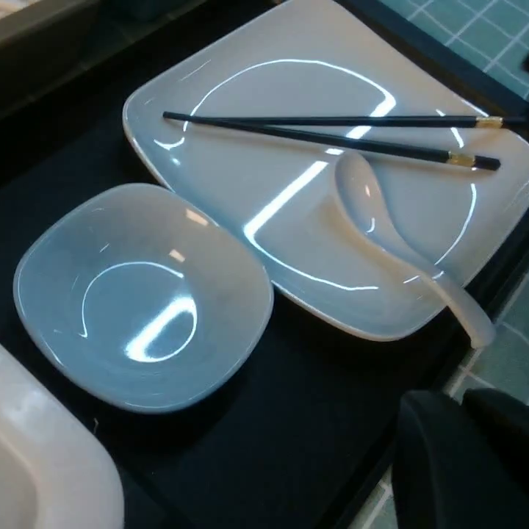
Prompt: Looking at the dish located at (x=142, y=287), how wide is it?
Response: Roughly 12.6 centimetres.

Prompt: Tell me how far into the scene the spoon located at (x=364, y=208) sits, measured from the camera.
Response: The camera is 42.7 centimetres from the spoon located at (x=364, y=208).

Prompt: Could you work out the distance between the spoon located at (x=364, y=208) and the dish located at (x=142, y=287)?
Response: They're about 15.5 centimetres apart.

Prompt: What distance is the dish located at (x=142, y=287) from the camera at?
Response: Approximately 38.0 centimetres.

